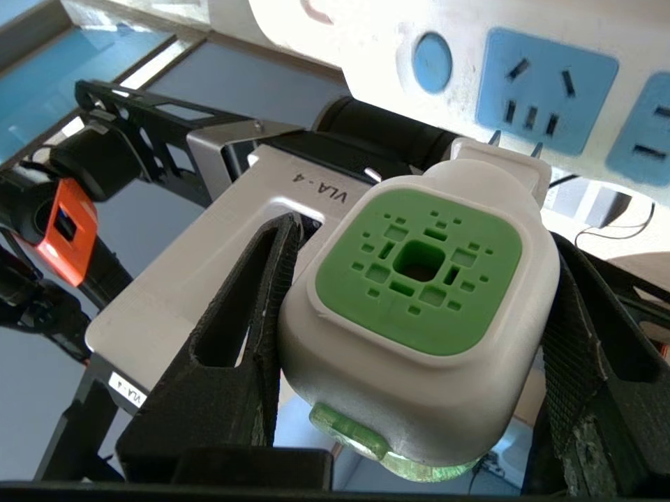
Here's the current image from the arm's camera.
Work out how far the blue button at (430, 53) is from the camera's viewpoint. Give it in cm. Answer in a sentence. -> The blue button at (430, 53) lies at roughly 14.9cm from the camera.
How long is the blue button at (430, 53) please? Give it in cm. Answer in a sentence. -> Measured end to end, the blue button at (430, 53) is approximately 1.9cm.
